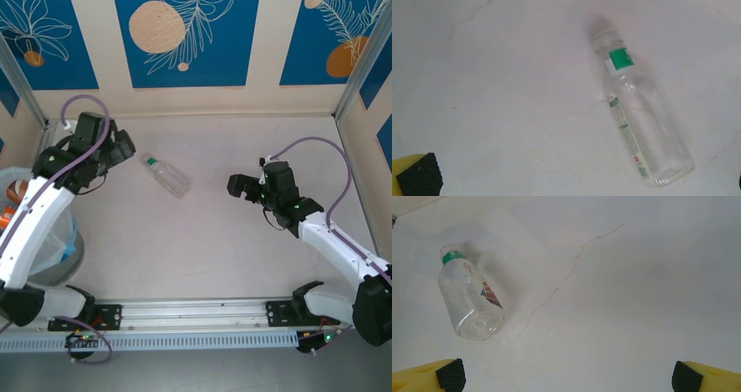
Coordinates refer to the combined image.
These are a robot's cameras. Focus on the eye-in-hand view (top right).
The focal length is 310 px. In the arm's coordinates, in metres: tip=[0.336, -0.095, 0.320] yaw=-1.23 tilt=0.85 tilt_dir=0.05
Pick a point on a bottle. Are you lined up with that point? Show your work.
Bottle: pixel (644, 111)
Spot straight below the gripper: (510, 168)
Error right in the image ≈ 0.153 m
Error up in the image ≈ 0.066 m
Image right, in the arm's axes = (cos(yaw), sin(yaw)) = (cos(-1.23), sin(-1.23)) = (0.334, -0.942)
Image up, in the arm's axes = (-sin(yaw), cos(yaw)) = (0.942, 0.334)
Move = error right · image right + error up · image up = 0.153 · (0.334, -0.942) + 0.066 · (0.942, 0.334) = (0.113, -0.122) m
Target = tip + move = (0.336, -0.095) + (0.113, -0.122) = (0.449, -0.217) m
Distance to move = √(0.113² + (-0.122)²) = 0.166 m
Lined up (within 0.02 m)? 0.166 ≥ 0.02, so no
